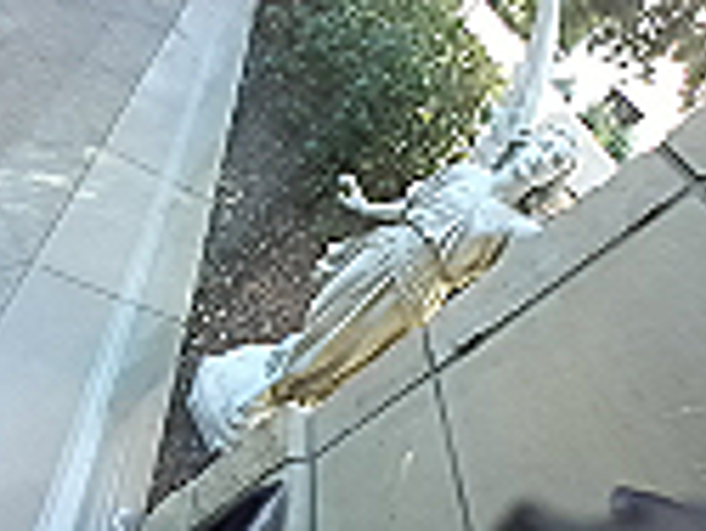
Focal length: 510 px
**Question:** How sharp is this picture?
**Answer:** It is blurry and low in detail, with soft edges throughout.

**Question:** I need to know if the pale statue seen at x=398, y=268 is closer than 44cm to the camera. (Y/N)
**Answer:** N

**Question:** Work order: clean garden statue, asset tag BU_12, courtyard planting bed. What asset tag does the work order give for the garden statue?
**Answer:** BU_12

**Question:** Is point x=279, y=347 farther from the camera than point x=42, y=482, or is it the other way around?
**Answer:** point x=279, y=347

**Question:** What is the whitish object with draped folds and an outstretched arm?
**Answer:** It is a statue of a person in a long robe.

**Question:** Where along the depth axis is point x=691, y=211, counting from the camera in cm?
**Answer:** 46.4cm

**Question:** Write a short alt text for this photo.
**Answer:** A tilted outdoor view of a pale statue of a robed figure beside paving and a green bush.

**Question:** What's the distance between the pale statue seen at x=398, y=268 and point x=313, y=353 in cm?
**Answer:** 34.0cm

